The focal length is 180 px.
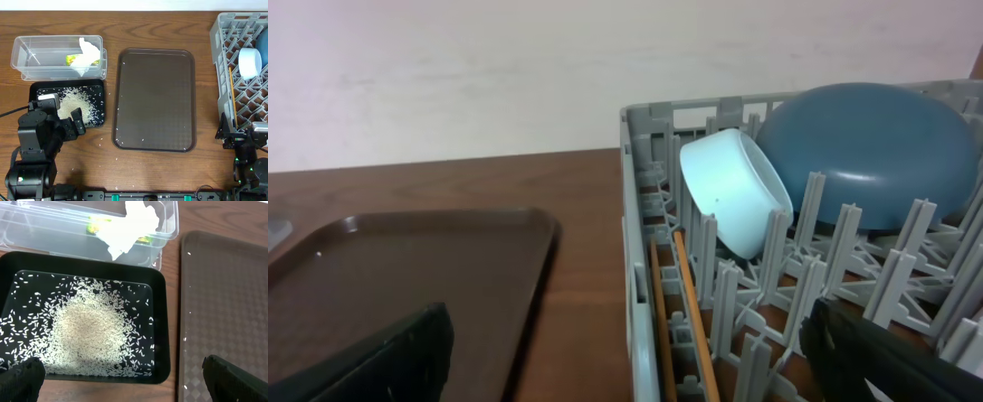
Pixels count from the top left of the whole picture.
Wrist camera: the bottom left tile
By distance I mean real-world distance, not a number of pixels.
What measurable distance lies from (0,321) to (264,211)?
2.291 ft

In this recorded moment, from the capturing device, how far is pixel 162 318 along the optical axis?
30.3 centimetres

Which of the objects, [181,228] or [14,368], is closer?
[14,368]

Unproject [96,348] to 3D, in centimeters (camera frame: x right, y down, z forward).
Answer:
(-5.9, 7.4, 28.2)

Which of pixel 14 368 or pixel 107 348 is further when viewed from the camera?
pixel 107 348

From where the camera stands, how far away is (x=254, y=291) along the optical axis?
1.321 ft

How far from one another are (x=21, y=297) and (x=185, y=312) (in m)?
0.290

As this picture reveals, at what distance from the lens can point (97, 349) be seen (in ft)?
0.923

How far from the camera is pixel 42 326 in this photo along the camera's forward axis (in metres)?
0.277

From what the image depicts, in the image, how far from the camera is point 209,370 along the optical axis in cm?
9.4

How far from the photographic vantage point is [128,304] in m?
0.326

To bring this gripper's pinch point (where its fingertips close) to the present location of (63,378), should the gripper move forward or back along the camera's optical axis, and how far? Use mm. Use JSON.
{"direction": "forward", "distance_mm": 134}

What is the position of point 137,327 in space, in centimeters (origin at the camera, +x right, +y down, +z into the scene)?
(0.6, 4.4, 31.3)

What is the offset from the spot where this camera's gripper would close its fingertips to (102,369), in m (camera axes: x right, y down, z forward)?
(-0.041, 0.070, 0.177)

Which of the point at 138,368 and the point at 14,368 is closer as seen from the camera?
the point at 14,368

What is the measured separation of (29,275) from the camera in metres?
0.307

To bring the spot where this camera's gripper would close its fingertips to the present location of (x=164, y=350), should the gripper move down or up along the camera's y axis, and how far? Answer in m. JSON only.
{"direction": "down", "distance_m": 0.040}

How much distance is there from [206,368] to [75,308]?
0.244 metres

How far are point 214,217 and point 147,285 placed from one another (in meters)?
0.291

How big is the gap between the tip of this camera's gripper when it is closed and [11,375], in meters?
0.049

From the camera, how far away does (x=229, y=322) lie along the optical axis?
0.357m

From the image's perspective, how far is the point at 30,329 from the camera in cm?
27.1

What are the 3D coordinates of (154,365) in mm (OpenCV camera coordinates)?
(32, 102, 293)

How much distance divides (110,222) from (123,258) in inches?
3.42

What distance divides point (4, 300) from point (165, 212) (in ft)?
1.032

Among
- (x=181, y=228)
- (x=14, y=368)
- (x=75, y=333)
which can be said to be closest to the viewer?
(x=14, y=368)

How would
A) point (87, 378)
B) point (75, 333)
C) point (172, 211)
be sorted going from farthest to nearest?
point (172, 211)
point (75, 333)
point (87, 378)
